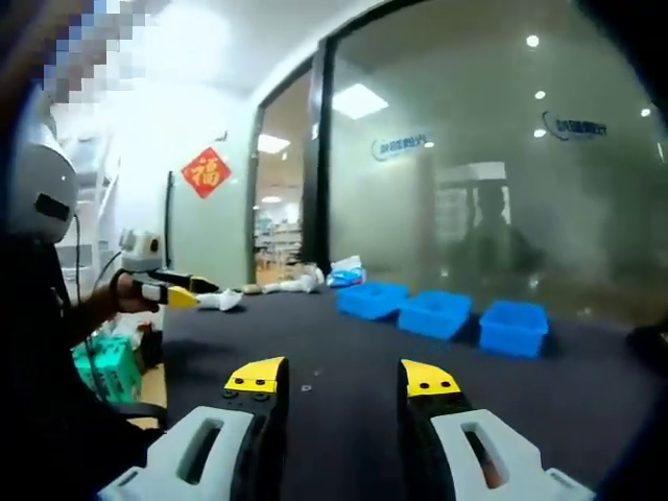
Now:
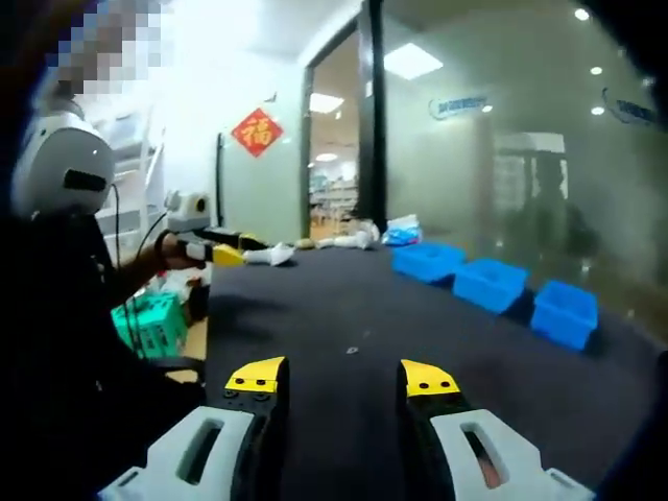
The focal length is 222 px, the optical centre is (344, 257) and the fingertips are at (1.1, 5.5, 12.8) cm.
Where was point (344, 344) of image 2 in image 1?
[297, 383]
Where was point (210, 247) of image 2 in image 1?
[165, 288]
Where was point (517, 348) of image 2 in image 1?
[470, 367]
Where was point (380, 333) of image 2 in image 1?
[330, 371]
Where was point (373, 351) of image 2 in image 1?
[325, 388]
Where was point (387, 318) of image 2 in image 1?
[336, 357]
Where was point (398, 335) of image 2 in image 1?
[347, 371]
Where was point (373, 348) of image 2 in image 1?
[325, 385]
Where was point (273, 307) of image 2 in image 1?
[223, 351]
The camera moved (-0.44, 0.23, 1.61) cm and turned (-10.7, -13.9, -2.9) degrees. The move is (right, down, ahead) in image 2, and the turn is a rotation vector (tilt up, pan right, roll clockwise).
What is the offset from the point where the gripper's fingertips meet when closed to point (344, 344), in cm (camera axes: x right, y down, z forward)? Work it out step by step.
Match in image 1: (297, 383)
Lens distortion: too large to triangulate
Depth ≈ 25.4 cm
Right of the camera ≈ 0.0 cm
Down from the camera ≈ 10.5 cm
Offset = (right, down, depth) - fingertips = (0.0, 10.5, 25.4) - (1.1, 5.5, 12.8) = (-1.1, 5.0, 12.6) cm
Would the fingertips close on that exact spot? no
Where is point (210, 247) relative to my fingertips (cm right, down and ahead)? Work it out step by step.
Match in image 1: (165, 288)
Lens distortion: too large to triangulate
Depth ≈ 26.0 cm
Right of the camera ≈ -18.1 cm
Down from the camera ≈ -1.3 cm
Offset = (right, down, depth) - fingertips = (-18.1, -1.3, 26.0) - (1.1, 5.5, 12.8) = (-19.2, -6.8, 13.2) cm
Would the fingertips close on that exact spot? no
